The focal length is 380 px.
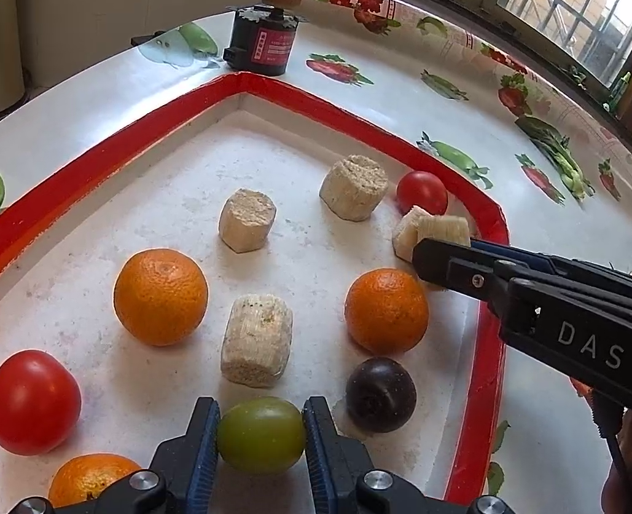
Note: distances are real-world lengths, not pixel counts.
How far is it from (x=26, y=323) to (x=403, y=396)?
149 mm

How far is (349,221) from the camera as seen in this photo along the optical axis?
0.211 meters

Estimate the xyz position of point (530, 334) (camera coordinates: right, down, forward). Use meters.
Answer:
(0.057, 0.018, 0.087)

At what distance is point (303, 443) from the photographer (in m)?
0.102

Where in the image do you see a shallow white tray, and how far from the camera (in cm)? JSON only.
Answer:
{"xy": [70, 182], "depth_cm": 14.2}

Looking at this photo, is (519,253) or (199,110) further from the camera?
(199,110)

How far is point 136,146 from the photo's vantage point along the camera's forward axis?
0.177 m

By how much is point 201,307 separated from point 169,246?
0.163ft

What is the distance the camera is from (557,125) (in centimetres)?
56.7

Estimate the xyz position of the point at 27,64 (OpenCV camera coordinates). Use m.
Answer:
(-1.434, -1.102, 1.379)

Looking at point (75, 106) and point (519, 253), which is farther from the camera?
point (75, 106)

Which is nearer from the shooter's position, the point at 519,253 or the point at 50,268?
the point at 50,268

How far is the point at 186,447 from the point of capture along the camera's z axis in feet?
0.264

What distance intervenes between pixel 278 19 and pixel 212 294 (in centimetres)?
27.2

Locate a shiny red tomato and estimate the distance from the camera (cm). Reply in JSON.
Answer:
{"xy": [34, 403], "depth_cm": 7.9}

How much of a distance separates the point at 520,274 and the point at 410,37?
542 mm

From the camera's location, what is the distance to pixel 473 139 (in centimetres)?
38.6

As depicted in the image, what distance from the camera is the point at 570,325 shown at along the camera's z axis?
8.0 centimetres

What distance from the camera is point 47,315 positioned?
4.77 inches
